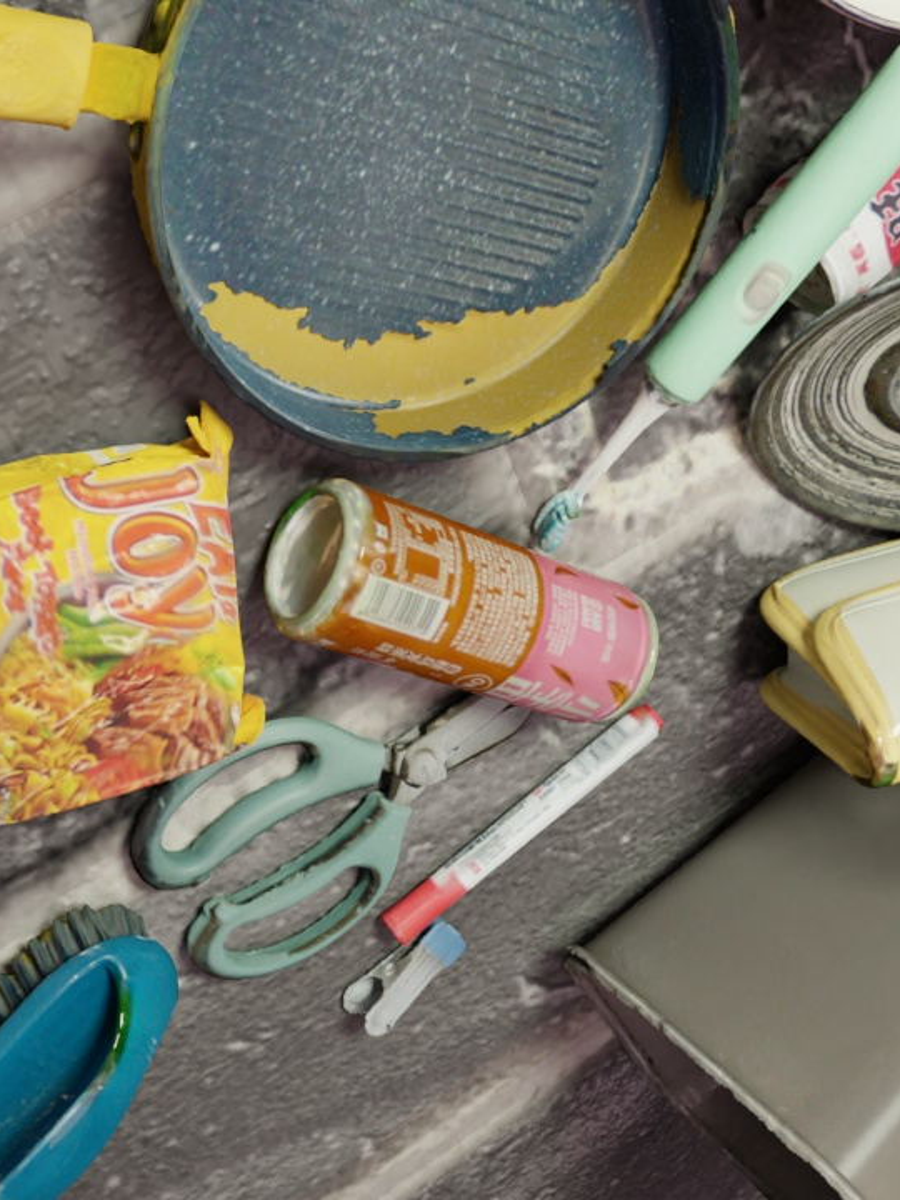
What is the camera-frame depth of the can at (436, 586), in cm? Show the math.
Opposite edges: (267, 541), (652, 670)
True span across the view ≈ 14.8 cm
Span in the image = √((652 - 267)² + (670 - 541)²) = 406 px
Focal length ≈ 1530 px
Depth = focal length · true span / span in the image = 1530 · 14.8 / 406 = 55.8 cm
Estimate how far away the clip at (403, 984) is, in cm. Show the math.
Opposite edges: (358, 1017), (456, 928)
True span across the view ≈ 5.6 cm
Span in the image = √((456 - 358)² + (1017 - 928)²) = 132 px
Depth = focal length · true span / span in the image = 1530 · 5.6 / 132 = 64.9 cm
